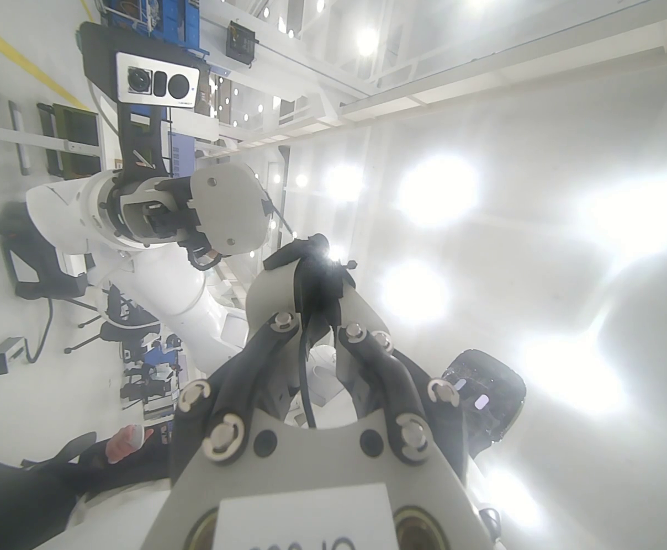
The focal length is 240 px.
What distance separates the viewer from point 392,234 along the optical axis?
4.423 m

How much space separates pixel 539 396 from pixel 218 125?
785.6 centimetres

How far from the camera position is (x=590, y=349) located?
8.659ft

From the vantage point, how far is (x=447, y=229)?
3.624m

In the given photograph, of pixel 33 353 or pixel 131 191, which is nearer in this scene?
pixel 131 191

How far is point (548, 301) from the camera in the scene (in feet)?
9.227

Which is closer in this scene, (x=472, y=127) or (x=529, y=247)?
(x=529, y=247)

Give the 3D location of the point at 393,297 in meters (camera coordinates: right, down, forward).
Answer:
(1.061, 0.396, 4.450)

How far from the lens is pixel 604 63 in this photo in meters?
2.395

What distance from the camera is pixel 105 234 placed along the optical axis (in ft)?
0.715

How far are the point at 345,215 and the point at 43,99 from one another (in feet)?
14.617

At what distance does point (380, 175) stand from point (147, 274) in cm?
482.5

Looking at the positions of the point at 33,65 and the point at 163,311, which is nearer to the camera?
the point at 163,311

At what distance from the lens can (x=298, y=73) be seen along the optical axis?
15.142 feet

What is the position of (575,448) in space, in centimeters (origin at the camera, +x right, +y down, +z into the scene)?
(263.9, 189.2, 286.3)

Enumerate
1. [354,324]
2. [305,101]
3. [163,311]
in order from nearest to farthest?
[354,324], [163,311], [305,101]

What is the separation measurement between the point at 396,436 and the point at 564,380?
154.37 inches

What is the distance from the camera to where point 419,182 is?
12.993ft

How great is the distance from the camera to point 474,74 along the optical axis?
306.4 centimetres

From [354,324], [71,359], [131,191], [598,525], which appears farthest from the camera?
[598,525]

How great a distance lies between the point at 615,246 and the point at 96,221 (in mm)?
3561

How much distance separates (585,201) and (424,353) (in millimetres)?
2699

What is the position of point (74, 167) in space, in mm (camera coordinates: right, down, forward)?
(-2184, -910, 1972)
